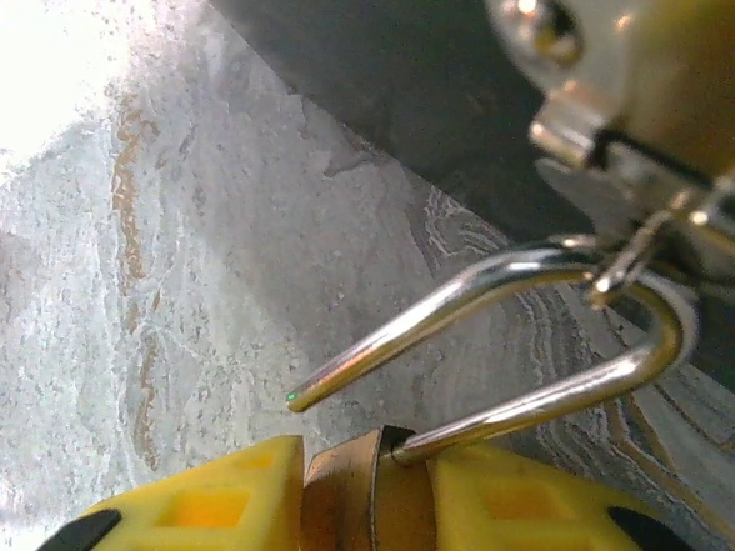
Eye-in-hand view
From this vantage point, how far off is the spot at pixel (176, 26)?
Close to 6.7 in.

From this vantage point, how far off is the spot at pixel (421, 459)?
Close to 3.1 in.

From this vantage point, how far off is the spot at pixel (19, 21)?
Close to 8.7 in.

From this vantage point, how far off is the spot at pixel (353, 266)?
Close to 4.6 in.

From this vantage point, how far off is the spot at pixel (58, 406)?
Close to 5.7 in.

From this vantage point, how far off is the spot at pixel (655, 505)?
Close to 3.2 in.

